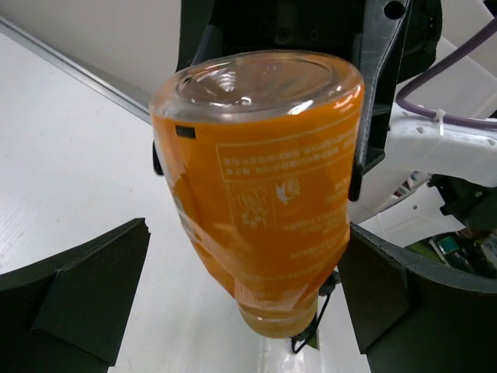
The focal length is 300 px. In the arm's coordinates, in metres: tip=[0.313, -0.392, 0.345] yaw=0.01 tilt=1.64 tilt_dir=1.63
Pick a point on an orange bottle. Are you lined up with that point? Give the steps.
Orange bottle: at (256, 128)
Going straight down, the gripper lands at: (238, 224)
Error right in the picture ≈ -0.038 m (measured parallel to the ground, though from here the point appears right of the landing spot)
Error up in the picture ≈ -0.031 m (measured parallel to the ground, though from here the point appears above the landing spot)
Picture right, in the arm's axes = (cos(yaw), sin(yaw)) = (cos(0.01), sin(0.01)) = (1.000, 0.010)
Picture up, in the arm's axes = (-sin(yaw), cos(yaw)) = (-0.010, 1.000)
Move = error right × picture right + error up × picture up = -0.038 × (1.000, 0.010) + (-0.031) × (-0.010, 1.000) = (-0.038, -0.031) m
Target = tip + move = (0.313, -0.392) + (-0.038, -0.031) = (0.275, -0.423) m
Length of the move = √((-0.038)² + (-0.031)²) = 0.049 m
Lined up (within 0.02 m)? 0.049 ≥ 0.02, so no
